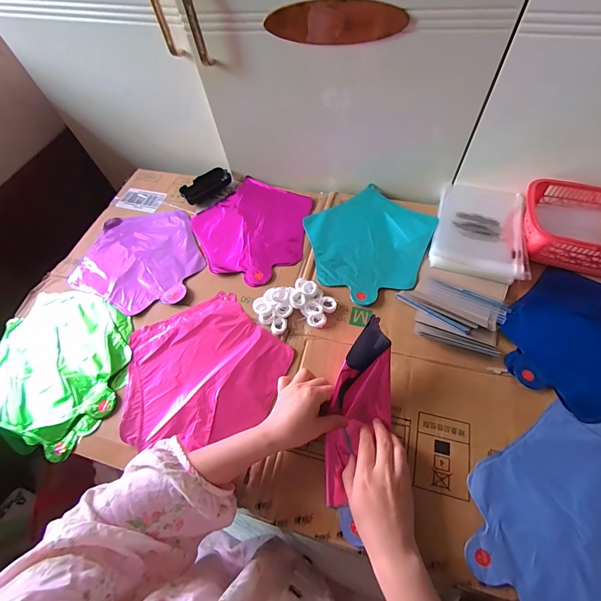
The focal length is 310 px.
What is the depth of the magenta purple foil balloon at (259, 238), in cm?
61.9
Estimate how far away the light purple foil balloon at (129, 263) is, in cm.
58.9
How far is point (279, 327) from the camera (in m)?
0.490
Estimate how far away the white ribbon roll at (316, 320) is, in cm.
49.4
